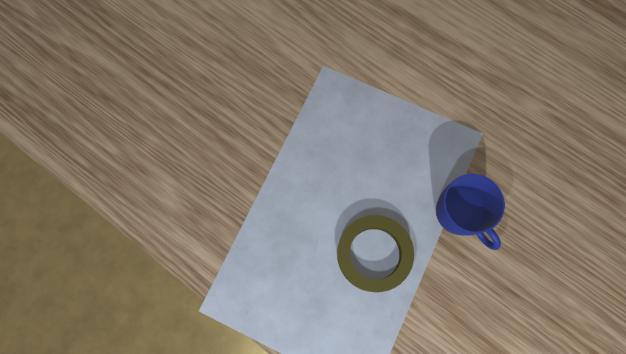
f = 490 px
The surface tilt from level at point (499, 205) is 89°.
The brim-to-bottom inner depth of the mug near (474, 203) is 69 mm.
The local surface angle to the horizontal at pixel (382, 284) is 0°.
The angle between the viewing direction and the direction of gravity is 13°.
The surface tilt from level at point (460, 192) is 0°.
